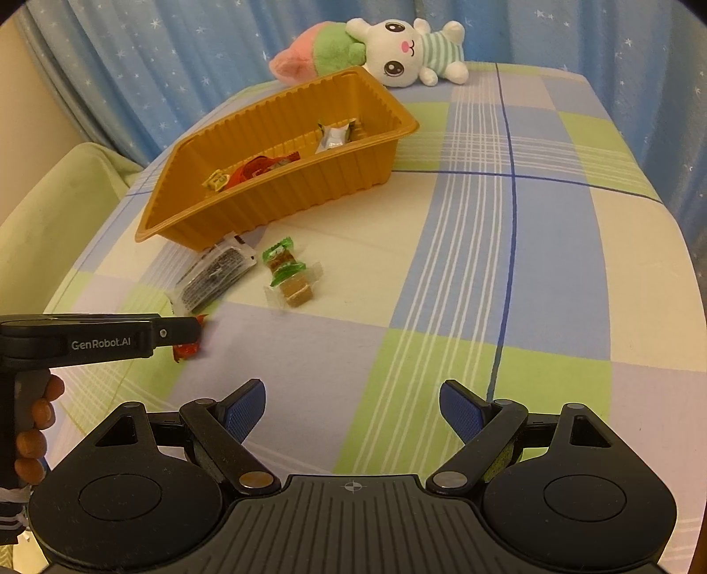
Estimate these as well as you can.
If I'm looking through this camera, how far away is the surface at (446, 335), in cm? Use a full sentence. The surface at (446, 335) is at a depth of 20 centimetres.
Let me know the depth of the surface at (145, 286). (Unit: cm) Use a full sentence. In this image, the depth of the surface at (145, 286) is roughly 32 centimetres.
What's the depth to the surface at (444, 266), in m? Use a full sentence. The distance from the camera to the surface at (444, 266) is 0.23 metres.
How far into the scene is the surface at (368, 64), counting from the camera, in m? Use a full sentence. The surface at (368, 64) is at a depth of 0.42 metres.
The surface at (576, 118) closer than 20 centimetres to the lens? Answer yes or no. No
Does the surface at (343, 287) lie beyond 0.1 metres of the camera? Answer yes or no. Yes
